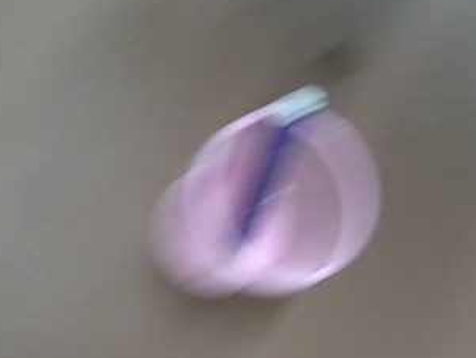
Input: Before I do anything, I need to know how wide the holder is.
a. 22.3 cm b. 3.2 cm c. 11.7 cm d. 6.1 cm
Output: c
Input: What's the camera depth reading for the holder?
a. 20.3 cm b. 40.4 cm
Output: b
